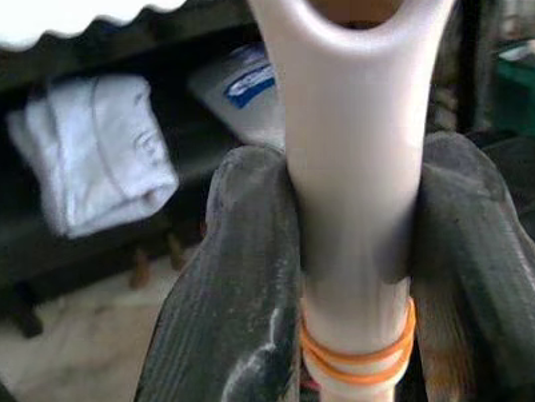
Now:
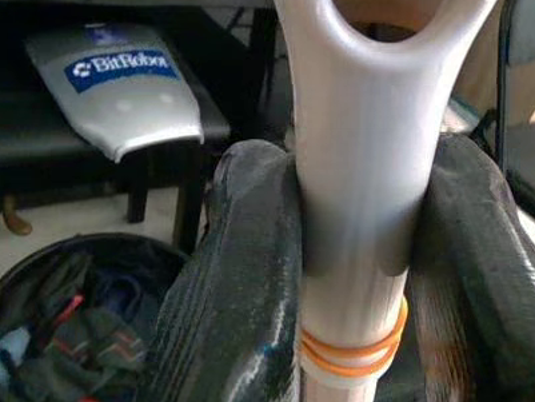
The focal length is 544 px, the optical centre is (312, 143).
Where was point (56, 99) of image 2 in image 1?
[222, 119]
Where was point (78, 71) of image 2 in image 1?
[234, 91]
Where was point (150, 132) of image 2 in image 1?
hidden
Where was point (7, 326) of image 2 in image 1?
hidden
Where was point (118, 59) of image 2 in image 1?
[264, 72]
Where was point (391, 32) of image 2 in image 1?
on the gripper
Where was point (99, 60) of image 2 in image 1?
[250, 77]
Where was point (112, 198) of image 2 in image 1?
hidden
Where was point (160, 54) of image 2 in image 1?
hidden
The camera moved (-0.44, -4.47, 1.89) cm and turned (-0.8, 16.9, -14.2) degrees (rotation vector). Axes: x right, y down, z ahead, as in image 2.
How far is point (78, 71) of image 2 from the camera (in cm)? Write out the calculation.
Match in image 1: (234, 91)
Lens distortion: small
Without the rotation = (234, 91) rotated by (0.8, -16.9, 14.2) degrees = (77, 38)
Shift in y = 38 − 71 = -33 px
Pixels from centre = 38 − 143 = -105 px
Depth = (focal length × move down − pixels from centre × move ahead) ÷ shift = (544 × (-4.47) − (-105) × 1.89) ÷ (-33) = (-2431.68 − (-198.45)) ÷ (-33) = -2233.23 ÷ (-33) = 67.7 cm
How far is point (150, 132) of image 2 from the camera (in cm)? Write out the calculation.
Match in image 1: hidden, so can't triangulate
Depth ≈ 66.0 cm
